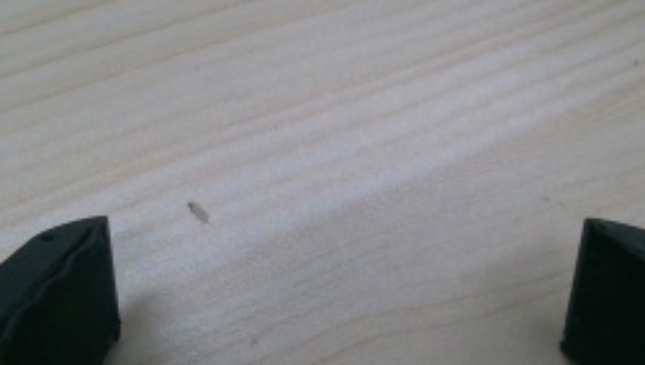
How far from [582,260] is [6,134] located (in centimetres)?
11.6

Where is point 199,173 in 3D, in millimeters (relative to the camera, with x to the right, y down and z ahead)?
(-26, -2, 116)

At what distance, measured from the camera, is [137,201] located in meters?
0.112

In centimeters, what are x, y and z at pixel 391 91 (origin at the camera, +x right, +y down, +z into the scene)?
(1.6, -2.1, 13.0)

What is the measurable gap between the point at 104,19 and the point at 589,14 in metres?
0.122

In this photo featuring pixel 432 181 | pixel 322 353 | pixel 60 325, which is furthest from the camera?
pixel 432 181

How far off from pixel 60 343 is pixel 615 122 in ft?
0.395

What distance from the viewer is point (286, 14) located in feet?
0.465

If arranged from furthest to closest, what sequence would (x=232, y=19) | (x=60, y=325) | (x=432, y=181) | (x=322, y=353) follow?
(x=232, y=19) → (x=432, y=181) → (x=322, y=353) → (x=60, y=325)

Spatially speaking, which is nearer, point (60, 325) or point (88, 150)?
point (60, 325)

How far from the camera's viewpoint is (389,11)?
14.4 centimetres

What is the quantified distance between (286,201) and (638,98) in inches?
3.33

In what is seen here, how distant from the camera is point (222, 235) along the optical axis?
10.9 centimetres

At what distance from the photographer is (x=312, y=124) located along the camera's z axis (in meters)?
0.124

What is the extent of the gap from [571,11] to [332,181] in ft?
0.262

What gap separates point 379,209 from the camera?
114mm

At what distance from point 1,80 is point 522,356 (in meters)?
0.127

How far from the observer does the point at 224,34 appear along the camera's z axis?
0.451 ft

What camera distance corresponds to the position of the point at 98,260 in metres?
0.081

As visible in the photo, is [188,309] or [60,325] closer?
[60,325]

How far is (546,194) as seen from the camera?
117 mm

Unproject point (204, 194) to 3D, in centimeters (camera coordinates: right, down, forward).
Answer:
(-2.4, 0.2, 11.4)

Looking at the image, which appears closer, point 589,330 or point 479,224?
point 589,330
